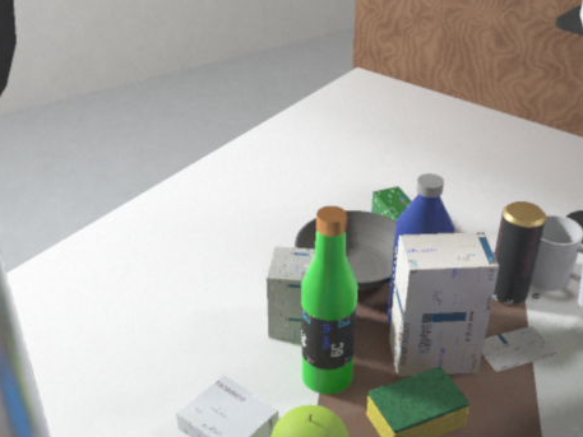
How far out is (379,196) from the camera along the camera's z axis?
1.137 meters

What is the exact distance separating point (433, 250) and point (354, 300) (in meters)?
0.103

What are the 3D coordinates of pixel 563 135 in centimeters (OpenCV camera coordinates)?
(48.7, -14.9, 136.5)

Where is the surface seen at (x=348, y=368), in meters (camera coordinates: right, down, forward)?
(0.065, 0.171, 0.865)

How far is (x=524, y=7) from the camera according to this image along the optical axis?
1.317m

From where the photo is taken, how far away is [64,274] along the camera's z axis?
1055 mm

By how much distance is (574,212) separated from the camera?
45.46 inches

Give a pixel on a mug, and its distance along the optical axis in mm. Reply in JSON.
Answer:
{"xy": [558, 256], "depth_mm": 983}

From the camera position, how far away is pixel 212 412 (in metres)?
0.820

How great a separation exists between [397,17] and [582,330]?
2.525 feet

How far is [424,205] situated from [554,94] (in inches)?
24.56

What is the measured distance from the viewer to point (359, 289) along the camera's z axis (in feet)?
3.254

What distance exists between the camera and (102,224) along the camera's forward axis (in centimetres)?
115.0

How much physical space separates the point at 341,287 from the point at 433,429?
0.605 feet

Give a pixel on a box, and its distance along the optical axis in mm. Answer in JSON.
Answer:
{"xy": [286, 291], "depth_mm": 901}

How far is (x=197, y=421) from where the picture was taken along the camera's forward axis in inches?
31.91
